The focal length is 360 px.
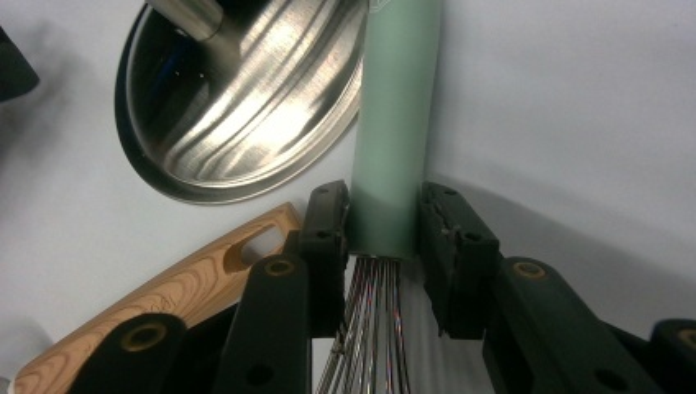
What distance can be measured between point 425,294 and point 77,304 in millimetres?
166

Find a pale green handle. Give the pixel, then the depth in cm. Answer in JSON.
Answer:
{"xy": [396, 123], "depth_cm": 9.4}

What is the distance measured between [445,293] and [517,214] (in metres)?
0.047

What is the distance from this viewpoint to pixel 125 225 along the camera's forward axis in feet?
0.544

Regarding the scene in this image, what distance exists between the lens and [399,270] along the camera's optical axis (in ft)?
0.317

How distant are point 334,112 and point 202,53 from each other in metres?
0.073

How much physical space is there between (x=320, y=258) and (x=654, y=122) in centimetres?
10.2

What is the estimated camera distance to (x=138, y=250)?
16.0 centimetres

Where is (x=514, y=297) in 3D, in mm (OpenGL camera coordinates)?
(30, -18, -64)

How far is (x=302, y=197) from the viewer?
135 mm

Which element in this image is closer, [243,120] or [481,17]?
[481,17]

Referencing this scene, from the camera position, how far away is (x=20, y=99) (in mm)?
221

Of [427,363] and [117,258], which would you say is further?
[117,258]

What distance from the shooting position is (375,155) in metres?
0.095

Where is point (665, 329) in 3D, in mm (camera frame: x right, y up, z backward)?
(51, -21, -57)

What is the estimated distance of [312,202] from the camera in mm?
93

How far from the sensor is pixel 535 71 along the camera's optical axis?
0.377 feet

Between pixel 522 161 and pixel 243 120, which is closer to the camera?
pixel 522 161

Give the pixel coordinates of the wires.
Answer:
[370,327]
